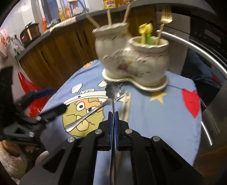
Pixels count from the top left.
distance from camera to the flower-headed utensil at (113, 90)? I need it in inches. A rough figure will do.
5 in.
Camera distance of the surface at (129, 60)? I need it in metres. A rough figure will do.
0.17 m.
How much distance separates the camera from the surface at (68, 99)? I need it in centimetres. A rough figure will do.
25 cm.
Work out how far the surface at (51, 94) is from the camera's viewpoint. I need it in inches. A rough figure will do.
7 in.
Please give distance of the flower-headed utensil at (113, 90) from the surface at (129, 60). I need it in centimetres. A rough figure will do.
7 cm.
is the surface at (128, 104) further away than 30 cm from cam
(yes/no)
No.
